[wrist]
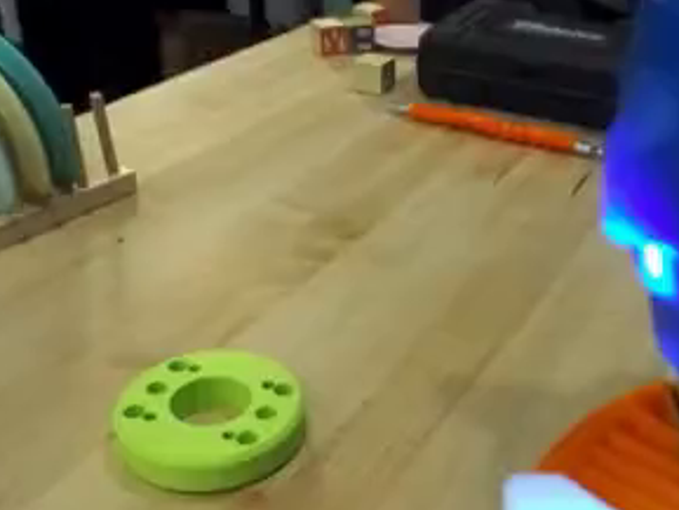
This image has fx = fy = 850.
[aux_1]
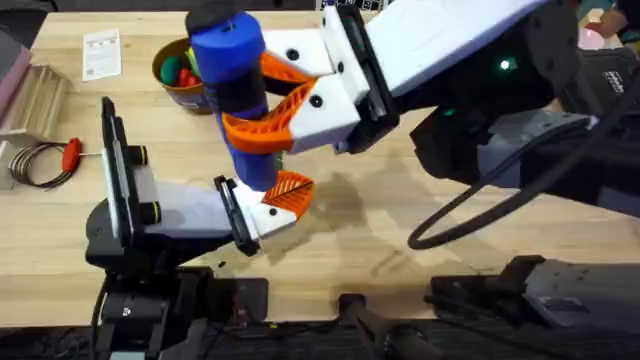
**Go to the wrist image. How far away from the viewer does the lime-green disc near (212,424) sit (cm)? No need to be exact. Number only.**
42

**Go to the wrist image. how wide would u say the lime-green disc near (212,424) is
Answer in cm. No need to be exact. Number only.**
9

